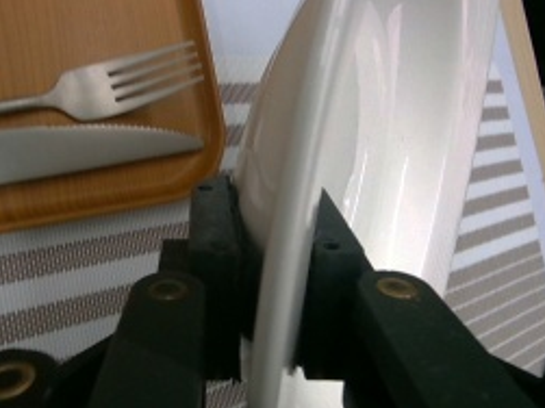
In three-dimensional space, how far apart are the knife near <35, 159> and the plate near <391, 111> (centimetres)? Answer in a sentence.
The direct distance between the knife near <35, 159> and the plate near <391, 111> works out to 13.7 cm.
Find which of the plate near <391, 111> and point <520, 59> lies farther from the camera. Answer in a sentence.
Out of the plate near <391, 111> and point <520, 59>, the one further from the camera is point <520, 59>.
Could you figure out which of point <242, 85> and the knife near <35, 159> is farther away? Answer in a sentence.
When point <242, 85> and the knife near <35, 159> are compared by camera distance, the farther is point <242, 85>.
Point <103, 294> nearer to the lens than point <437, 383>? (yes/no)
No.
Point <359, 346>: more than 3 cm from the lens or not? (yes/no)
Yes.
